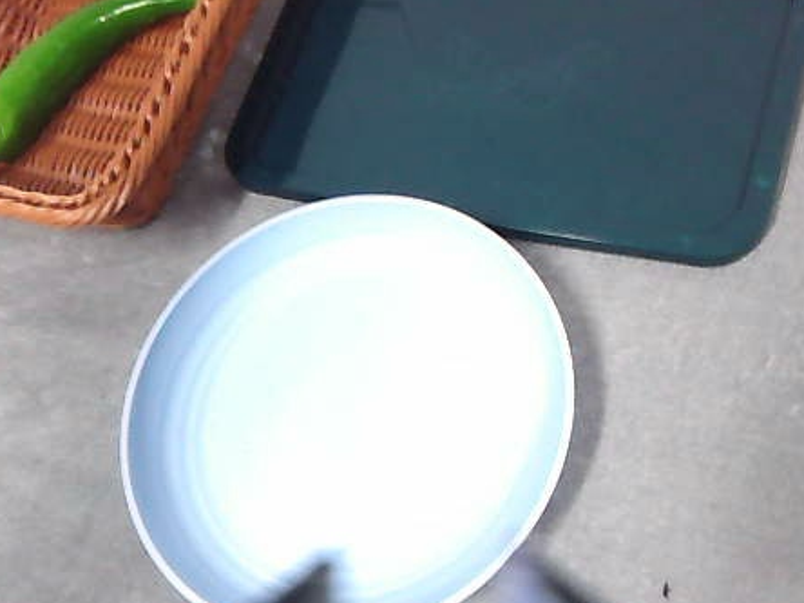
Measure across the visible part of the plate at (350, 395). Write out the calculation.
True size: about 19.4 cm
Opposite edges: (131, 383), (566, 449)
Size in pixels = sqrt((566 - 131)^2 + (449 - 383)^2) = 440 px
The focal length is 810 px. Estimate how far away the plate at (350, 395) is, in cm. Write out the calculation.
Distance from the camera = focal length * true size / size in pixels = 810 * 19.4 / 440 = 35.7 cm
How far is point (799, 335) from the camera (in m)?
0.331
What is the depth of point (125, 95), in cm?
44.4
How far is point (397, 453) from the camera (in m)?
0.354
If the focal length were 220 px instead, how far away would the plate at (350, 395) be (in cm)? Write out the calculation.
Distance from the camera = focal length * true size / size in pixels = 220 * 19.4 / 440 = 9.7 cm
